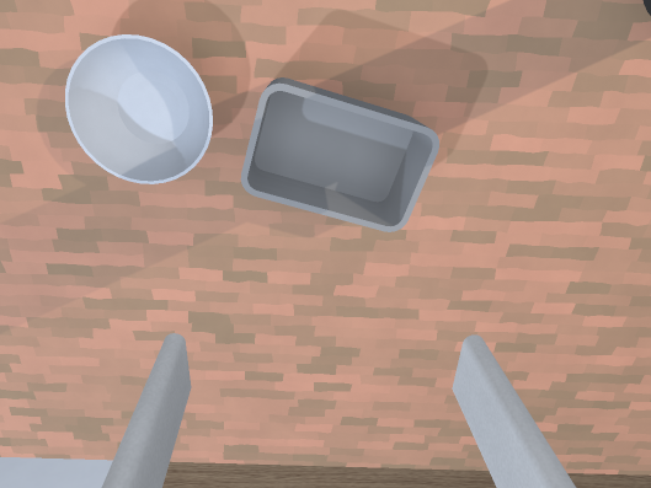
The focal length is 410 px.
Query: how much up/down does the arm need to go, in the gripper's frame, to face the bowl @ x=138, y=108 straight on
Result: up: 0.026 m
Query: What direction, left or right, puts the gripper in line with the bowl @ x=138, y=108?
Result: left
Query: Along the line the hand is pointing, how far ahead of the fingertips does the bowl @ x=138, y=108 lie?
Result: around 0.312 m
Query: What move in the plane perpendicular to the gripper's axis makes the tool tip face point x=76, y=86 head-on?
Result: left: 0.199 m, up: 0.050 m
Query: How far forward is the bin @ x=337, y=155, measured from the fingertips along where the gripper points?
Result: around 0.310 m
Query: how far is point x=309, y=223 in front of gripper along the direction its pointing
Result: around 0.312 m
